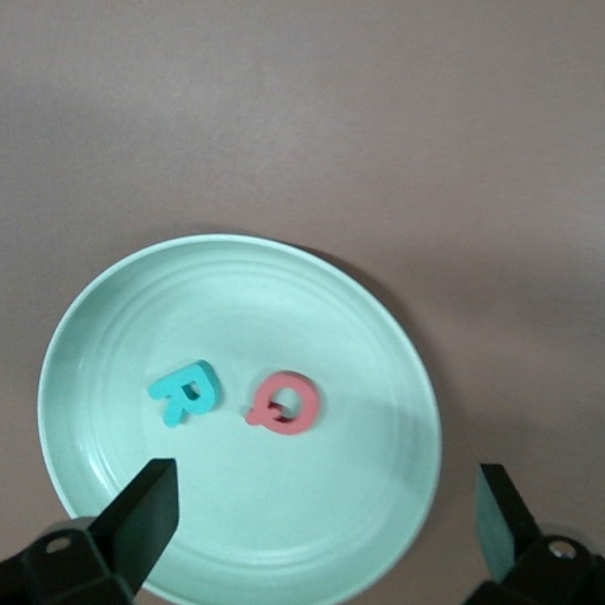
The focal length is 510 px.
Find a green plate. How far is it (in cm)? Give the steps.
Location: (368, 317)
Endpoints: (38, 419), (439, 419)
Size in the image = 439 - 38 = 401 px
Physical size ≈ 19.9 cm
Depth = focal length · physical size / size in the image = 510 · 19.9 / 401 = 25.3 cm
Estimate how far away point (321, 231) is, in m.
0.250
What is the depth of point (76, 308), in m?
0.238
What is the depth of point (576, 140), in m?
0.232
